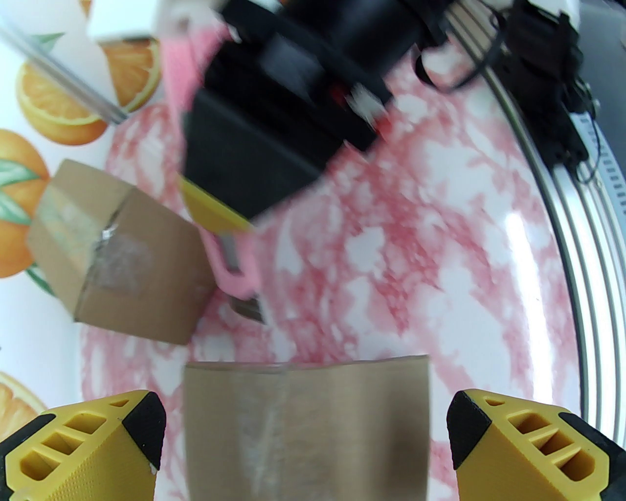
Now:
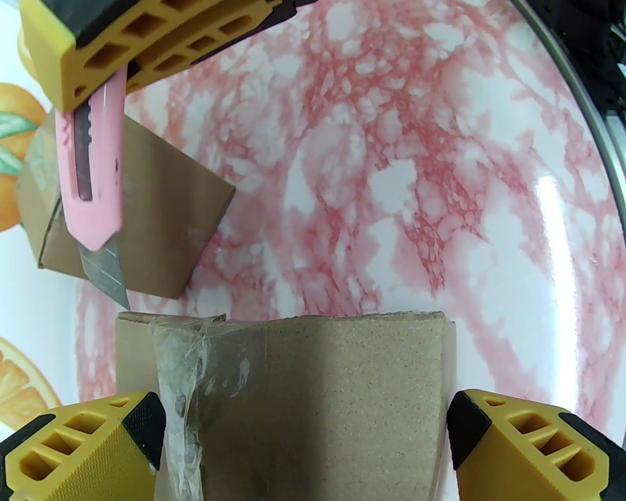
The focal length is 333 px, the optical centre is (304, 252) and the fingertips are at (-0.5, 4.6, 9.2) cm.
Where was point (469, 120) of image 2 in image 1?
[429, 189]
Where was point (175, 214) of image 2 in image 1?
[186, 275]
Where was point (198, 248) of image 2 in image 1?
[202, 302]
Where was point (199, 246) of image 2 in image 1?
[203, 300]
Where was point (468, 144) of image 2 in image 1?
[427, 210]
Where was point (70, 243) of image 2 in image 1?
[102, 302]
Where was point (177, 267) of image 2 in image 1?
[185, 319]
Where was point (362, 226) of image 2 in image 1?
[341, 283]
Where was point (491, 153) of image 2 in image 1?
[447, 217]
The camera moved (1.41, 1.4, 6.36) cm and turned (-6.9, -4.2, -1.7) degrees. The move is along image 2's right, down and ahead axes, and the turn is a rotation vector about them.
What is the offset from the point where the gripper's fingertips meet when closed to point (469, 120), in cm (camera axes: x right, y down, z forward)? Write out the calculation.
In image 1: (429, 189)
Lens distortion: too large to triangulate
Depth by eye ≈ 23.8 cm
Right of the camera ≈ 14.1 cm
Down from the camera ≈ -11.3 cm
From the fingertips = (right, down, depth) - fingertips = (14.1, -11.3, 23.8) - (-0.5, 4.6, 9.2) = (14.6, -15.9, 14.6) cm
Would closing now pinch that exact spot? no
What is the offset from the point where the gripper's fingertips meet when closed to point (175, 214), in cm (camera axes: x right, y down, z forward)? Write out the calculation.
In image 1: (186, 275)
Lens distortion: small
With the camera's turn undone = (186, 275) rotated by (6.9, 4.2, 1.7) degrees = (213, 232)
Parallax in x = 213 - 175 = 38 px
Pixels from centre = 213 - 304 = -91 px
Depth = (focal length × move right - pixels from centre × move ahead) / parallax = (333 × 1.41 - (-91) × 6.36) / 38 = (469.53 - (-578.76)) / 38 = 1048.29 / 38 = 27.6 cm
Right of the camera ≈ -11.4 cm
Down from the camera ≈ -3.3 cm
From the fingertips = (right, down, depth) - fingertips = (-11.4, -3.3, 27.6) - (-0.5, 4.6, 9.2) = (-10.9, -7.9, 18.4) cm
Would closing now pinch that exact spot? no
